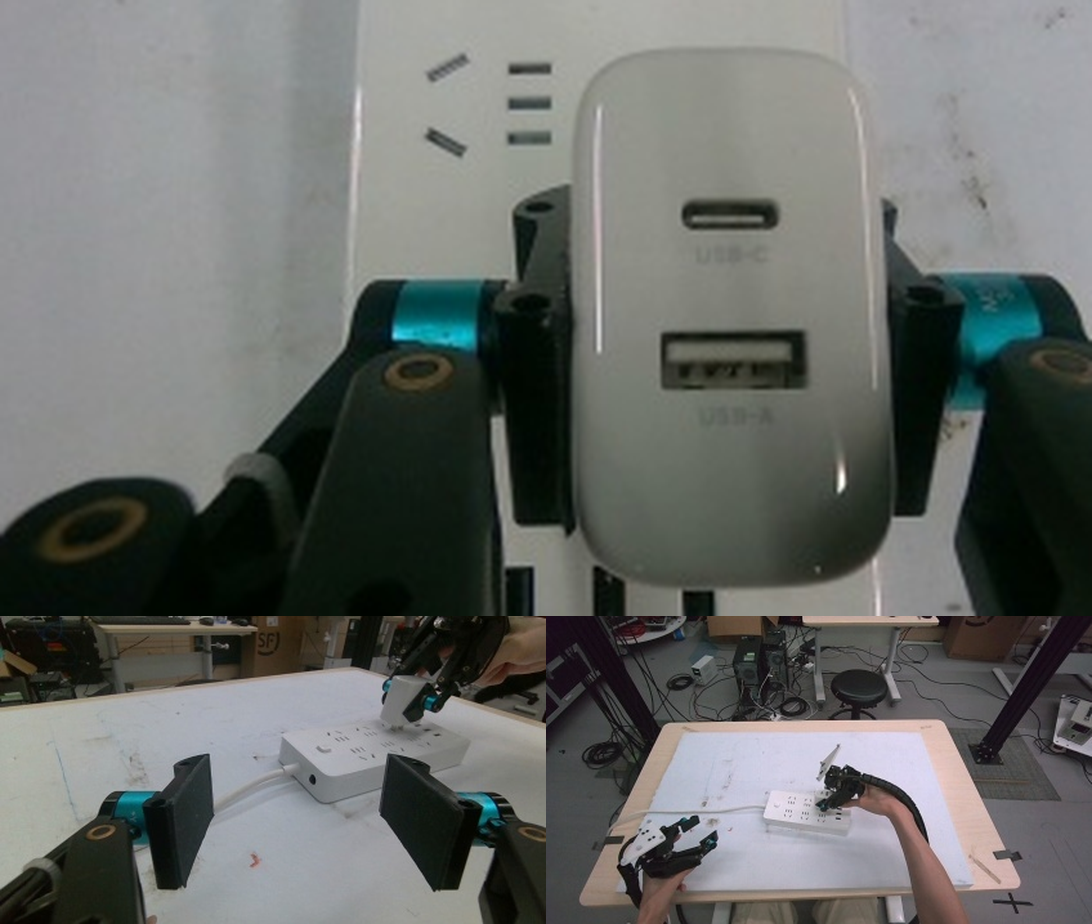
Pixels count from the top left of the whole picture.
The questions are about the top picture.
Compute the real length of the white charger located at 729,320. (Unit: centimetres) A rough figure will do. Spell it out. Six centimetres.
Tell me if the white charger located at 729,320 is wider than 4.8 centimetres. No.
The white charger located at 729,320 — depth in centimetres? A rough figure will do. Spell it out. Eight centimetres.
